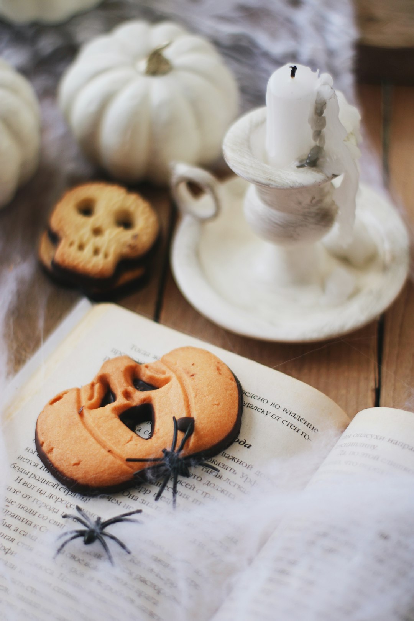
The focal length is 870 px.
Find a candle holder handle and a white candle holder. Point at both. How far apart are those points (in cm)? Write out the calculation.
Candle holder handle: at (202, 184), depth ~ 50.7 cm
White candle holder: at (281, 247), depth ~ 47.9 cm
Offset across the image ~ 5.8 cm
Depth offset = 50.7 - 47.9 = 2.8 cm
Straight-line distance = sqrt(offset across the image**2 + depth offset**2) = sqrt(5.8**2 + 2.8**2) = 6.4 cm
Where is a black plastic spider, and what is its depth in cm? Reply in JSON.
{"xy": [175, 458], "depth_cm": 40.8}
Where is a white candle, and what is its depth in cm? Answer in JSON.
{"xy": [314, 132], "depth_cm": 41.5}
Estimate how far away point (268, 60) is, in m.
0.589
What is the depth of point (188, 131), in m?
0.537
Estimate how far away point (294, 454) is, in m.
0.419
